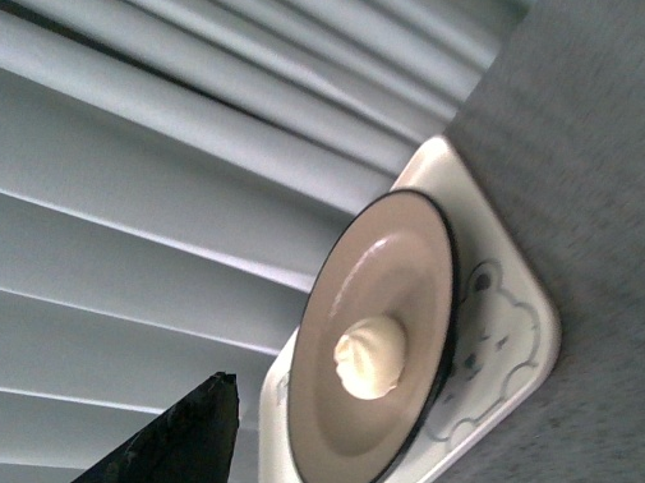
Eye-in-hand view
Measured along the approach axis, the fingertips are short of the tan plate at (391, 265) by 266 mm.
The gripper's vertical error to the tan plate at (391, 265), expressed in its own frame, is 120 mm down.
